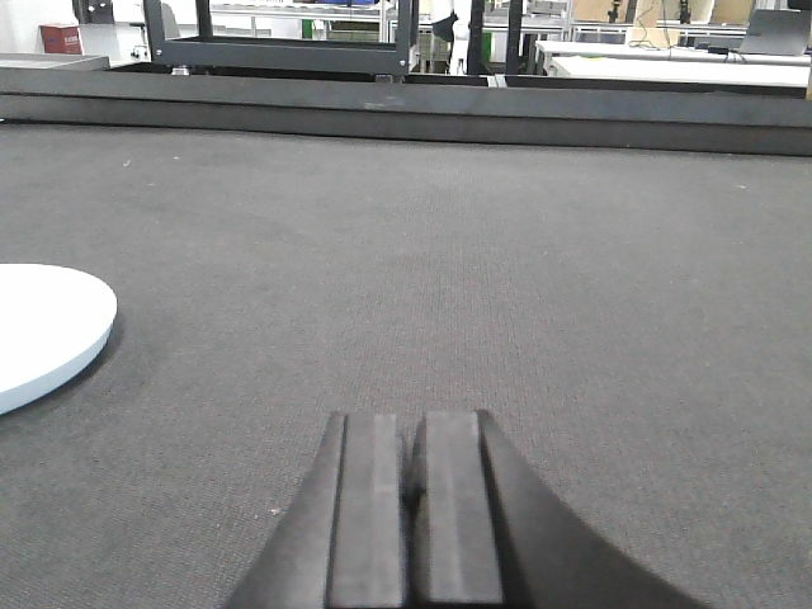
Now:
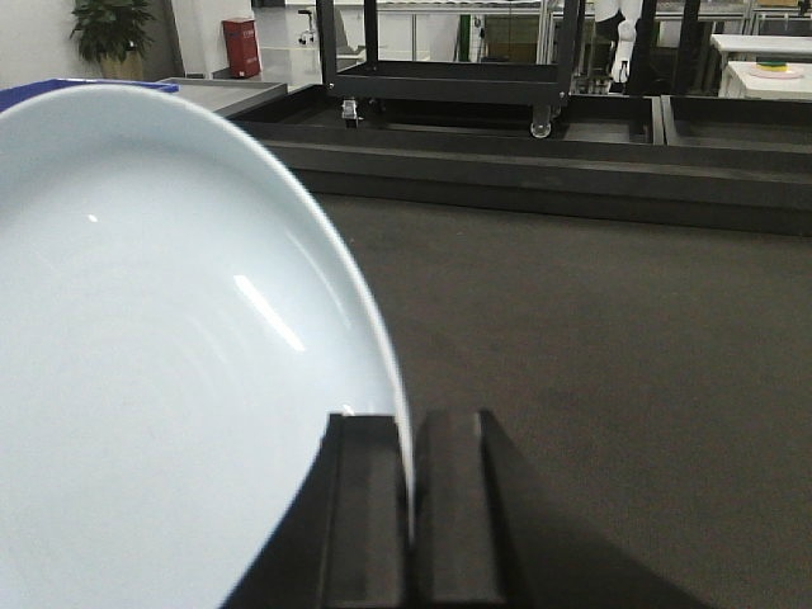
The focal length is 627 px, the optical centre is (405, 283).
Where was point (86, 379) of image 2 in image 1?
out of view
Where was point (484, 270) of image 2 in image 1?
[328, 181]
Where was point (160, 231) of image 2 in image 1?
out of view
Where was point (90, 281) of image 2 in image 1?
out of view
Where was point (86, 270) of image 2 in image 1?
out of view
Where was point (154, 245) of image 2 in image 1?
out of view
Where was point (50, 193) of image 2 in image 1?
out of view
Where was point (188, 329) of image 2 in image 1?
out of view
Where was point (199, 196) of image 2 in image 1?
out of view
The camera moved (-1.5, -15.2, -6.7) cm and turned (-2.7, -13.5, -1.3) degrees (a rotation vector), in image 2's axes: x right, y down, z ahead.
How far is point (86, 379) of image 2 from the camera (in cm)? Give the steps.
In image 1: out of view, so can't triangulate
Estimated depth ≈ 17.0 cm
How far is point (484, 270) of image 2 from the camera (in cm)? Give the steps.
In image 1: (328, 181)
Lens distortion: small
Corrected for the turn = (328, 181) rotated by (2.7, 13.5, 1.3) degrees = (479, 150)
Disparity in y = 150 - 270 = -120 px
Pixels from centre = 150 - 283 = -133 px
Depth = (focal length * move down - pixels from centre * move ahead) / disparity = (627 * (-15.2) - (-133) * (-6.7)) / (-120) = (-9530.4 - 891.1) / (-120) = -10421.5 / (-120) = 86.8 cm
